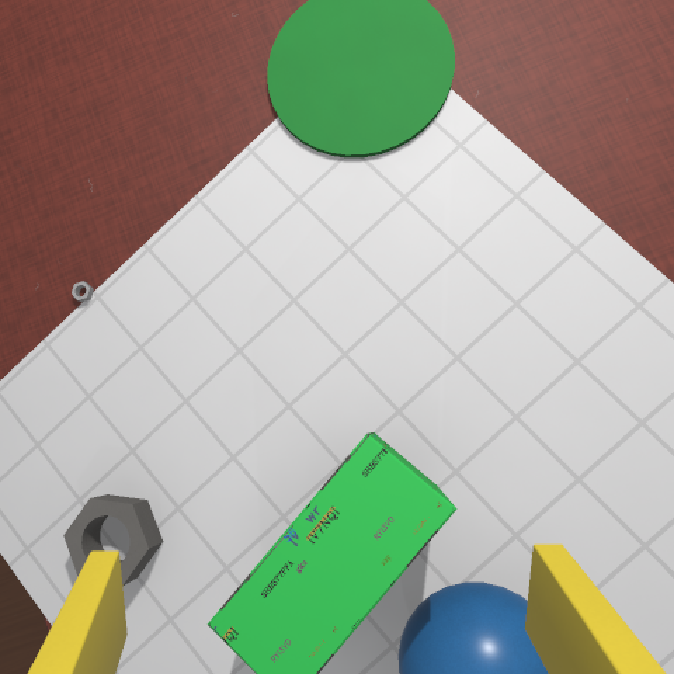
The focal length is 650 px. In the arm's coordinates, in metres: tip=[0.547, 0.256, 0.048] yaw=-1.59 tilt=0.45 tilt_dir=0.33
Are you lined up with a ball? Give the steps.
Ball: at (469, 633)
Where the gripper would land: (345, 541)
Offset right in the picture ≈ 0.042 m
Offset up in the picture ≈ -0.039 m
Picture right, in the arm's axes = (cos(yaw), sin(yaw)) = (cos(-1.59), sin(-1.59)) = (-0.019, -1.000)
Picture up, in the arm's axes = (-sin(yaw), cos(yaw)) = (1.000, -0.019)
Move = offset right × picture right + offset up × picture up = 0.042 × (-0.019, -1.000) + (-0.039) × (1.000, -0.019) = (-0.040, -0.041) m
Target = tip + move = (0.547, 0.256) + (-0.040, -0.041) = (0.507, 0.215) m
Length of the move = √((-0.040)² + (-0.041)²) = 0.057 m
Lined up (within 0.02 m)? 0.057 ≥ 0.02, so no
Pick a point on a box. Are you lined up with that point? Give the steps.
Box: at (333, 562)
Where the gripper would land: (345, 541)
Offset right in the picture ≈ -0.005 m
Offset up in the picture ≈ -0.007 m
Picture right, in the arm's axes = (cos(yaw), sin(yaw)) = (cos(-1.59), sin(-1.59)) = (-0.019, -1.000)
Picture up, in the arm's axes = (-sin(yaw), cos(yaw)) = (1.000, -0.019)
Move = offset right × picture right + offset up × picture up = -0.005 × (-0.019, -1.000) + (-0.007) × (1.000, -0.019) = (-0.007, 0.005) m
Target = tip + move = (0.547, 0.256) + (-0.007, 0.005) = (0.540, 0.261) m
Length of the move = √((-0.007)² + 0.005²) = 0.009 m
Lined up (within 0.02 m)? 0.009 < 0.02, so yes
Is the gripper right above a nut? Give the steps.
Nut: at (135, 521)
Where the gripper would land: (345, 541)
Offset right in the picture ≈ -0.106 m
Offset up in the picture ≈ -0.005 m, after correcting for the viewing angle (in raw pixels, the point is above the landing spot)
Picture right, in the arm's axes = (cos(yaw), sin(yaw)) = (cos(-1.59), sin(-1.59)) = (-0.019, -1.000)
Picture up, in the arm's axes = (-sin(yaw), cos(yaw)) = (1.000, -0.019)
Move = offset right × picture right + offset up × picture up = -0.106 × (-0.019, -1.000) + (-0.005) × (1.000, -0.019) = (-0.003, 0.106) m
Target = tip + move = (0.547, 0.256) + (-0.003, 0.106) = (0.544, 0.362) m
Length of the move = √((-0.003)² + 0.106²) = 0.106 m
Lined up (within 0.02 m)? 0.106 ≥ 0.02, so no
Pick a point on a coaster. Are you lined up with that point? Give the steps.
Coaster: at (360, 73)
Where the gripper would land: (345, 541)
Offset right in the picture ≈ 0.010 m
Offset up in the picture ≈ 0.221 m
Picture right, in the arm's axes = (cos(yaw), sin(yaw)) = (cos(-1.59), sin(-1.59)) = (-0.019, -1.000)
Picture up, in the arm's axes = (-sin(yaw), cos(yaw)) = (1.000, -0.019)
Move = offset right × picture right + offset up × picture up = 0.010 × (-0.019, -1.000) + 0.221 × (1.000, -0.019) = (0.221, -0.014) m
Target = tip + move = (0.547, 0.256) + (0.221, -0.014) = (0.768, 0.242) m
Length of the move = √(0.221² + (-0.014)²) = 0.221 m
Lined up (within 0.02 m)? 0.221 ≥ 0.02, so no
